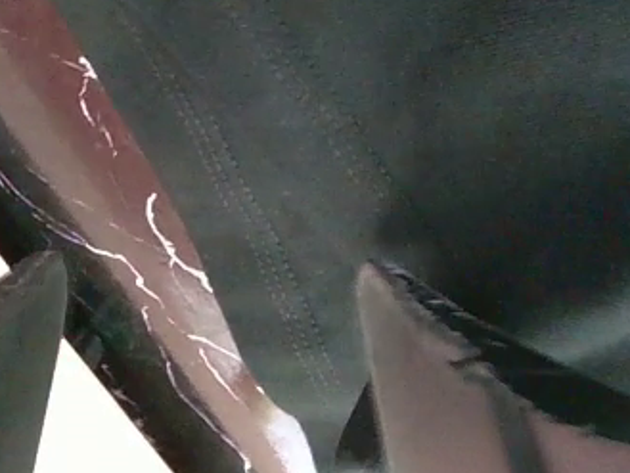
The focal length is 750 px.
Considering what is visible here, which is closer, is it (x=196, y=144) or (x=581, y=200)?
(x=581, y=200)

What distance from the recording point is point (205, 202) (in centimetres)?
17.6

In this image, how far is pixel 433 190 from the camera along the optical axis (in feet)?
0.482

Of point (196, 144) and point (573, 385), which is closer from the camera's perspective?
point (573, 385)

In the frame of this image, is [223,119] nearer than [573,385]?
No

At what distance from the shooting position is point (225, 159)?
16.4 centimetres

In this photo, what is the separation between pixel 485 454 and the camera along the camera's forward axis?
8.8cm

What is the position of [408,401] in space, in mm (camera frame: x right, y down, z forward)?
(14, 25, 121)

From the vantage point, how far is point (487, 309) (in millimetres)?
159

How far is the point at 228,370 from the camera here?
0.232 m

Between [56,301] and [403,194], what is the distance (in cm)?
7.1

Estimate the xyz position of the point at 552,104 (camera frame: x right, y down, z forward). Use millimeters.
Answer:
(38, -21, 123)

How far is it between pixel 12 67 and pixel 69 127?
0.020 metres

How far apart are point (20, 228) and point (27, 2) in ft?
0.282

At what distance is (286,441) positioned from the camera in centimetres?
24.9

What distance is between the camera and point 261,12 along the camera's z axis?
13.3 centimetres

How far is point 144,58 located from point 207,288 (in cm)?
7.5

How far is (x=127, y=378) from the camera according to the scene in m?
0.262

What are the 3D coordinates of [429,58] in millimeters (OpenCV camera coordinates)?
(19, -30, 128)

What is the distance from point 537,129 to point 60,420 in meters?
0.209

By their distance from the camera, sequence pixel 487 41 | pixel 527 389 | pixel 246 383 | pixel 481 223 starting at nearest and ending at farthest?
1. pixel 527 389
2. pixel 487 41
3. pixel 481 223
4. pixel 246 383

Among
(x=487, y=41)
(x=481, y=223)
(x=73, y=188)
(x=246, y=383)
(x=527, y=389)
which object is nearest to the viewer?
(x=527, y=389)

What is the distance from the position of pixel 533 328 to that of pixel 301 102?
6.3 cm
